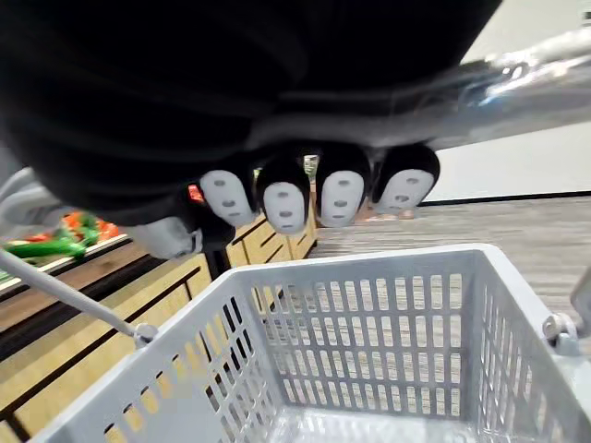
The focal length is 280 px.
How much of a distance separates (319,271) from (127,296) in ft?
1.81

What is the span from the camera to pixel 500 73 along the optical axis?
57 mm

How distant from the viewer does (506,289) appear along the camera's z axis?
0.15 m

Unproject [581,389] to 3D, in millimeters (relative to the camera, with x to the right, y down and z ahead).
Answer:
(97, 52, 89)

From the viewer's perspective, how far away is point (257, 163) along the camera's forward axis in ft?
0.25

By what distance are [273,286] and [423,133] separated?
249 millimetres

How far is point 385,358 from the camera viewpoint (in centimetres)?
27.9

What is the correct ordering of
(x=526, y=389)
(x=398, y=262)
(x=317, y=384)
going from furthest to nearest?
1. (x=317, y=384)
2. (x=398, y=262)
3. (x=526, y=389)

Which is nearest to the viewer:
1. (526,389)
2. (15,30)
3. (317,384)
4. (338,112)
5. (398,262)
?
(15,30)

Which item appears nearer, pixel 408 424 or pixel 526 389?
pixel 526 389

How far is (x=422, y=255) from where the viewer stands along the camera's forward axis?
240 mm

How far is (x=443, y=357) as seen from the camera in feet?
0.86

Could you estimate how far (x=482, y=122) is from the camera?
0.06 m

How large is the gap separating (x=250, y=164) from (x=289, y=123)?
15 millimetres

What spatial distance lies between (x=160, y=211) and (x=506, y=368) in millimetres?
193

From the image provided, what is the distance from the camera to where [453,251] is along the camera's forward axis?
232 mm

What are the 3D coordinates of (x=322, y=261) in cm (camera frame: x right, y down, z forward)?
(3.7, 3.2, 30.0)

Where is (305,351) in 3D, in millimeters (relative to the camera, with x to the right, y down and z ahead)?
(19, 133, 311)

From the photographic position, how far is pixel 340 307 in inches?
33.68

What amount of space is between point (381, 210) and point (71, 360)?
0.66m

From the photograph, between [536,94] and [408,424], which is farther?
[408,424]

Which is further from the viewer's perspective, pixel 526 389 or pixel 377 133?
pixel 526 389

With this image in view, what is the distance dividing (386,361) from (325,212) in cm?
25.3
